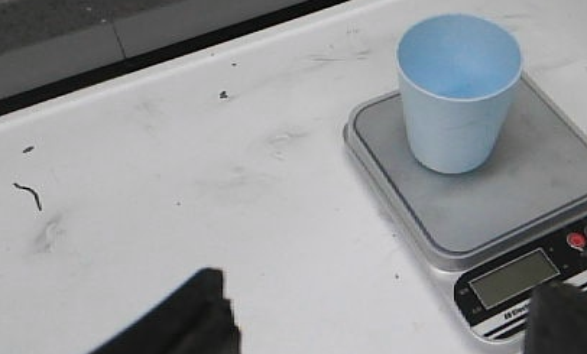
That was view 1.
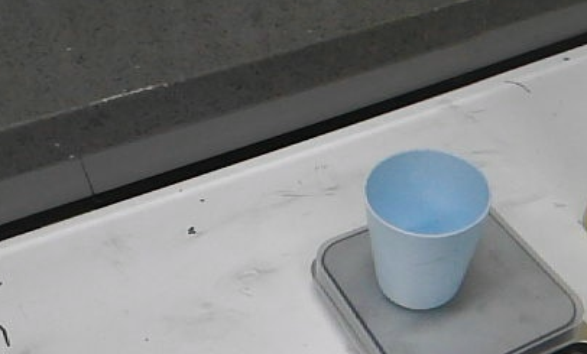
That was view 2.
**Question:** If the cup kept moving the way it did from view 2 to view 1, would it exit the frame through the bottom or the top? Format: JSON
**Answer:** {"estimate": "the top"}

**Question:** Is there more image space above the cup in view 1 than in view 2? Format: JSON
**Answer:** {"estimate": "no"}

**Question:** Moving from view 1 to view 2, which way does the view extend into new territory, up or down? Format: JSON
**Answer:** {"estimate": "up"}

